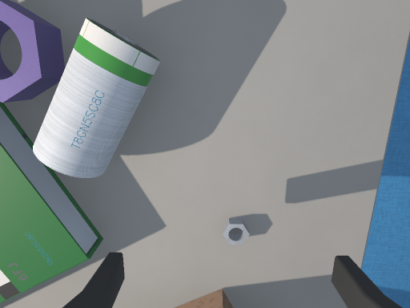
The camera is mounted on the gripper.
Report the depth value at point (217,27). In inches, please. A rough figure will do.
5 inches
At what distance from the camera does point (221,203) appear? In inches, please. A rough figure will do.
6 inches
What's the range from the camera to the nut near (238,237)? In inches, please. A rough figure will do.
6 inches
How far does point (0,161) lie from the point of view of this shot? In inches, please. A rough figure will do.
5 inches
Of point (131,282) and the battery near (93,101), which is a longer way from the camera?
point (131,282)
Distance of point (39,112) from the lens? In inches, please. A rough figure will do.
6 inches
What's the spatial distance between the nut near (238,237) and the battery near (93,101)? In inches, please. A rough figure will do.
4 inches
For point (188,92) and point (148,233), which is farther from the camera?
point (148,233)
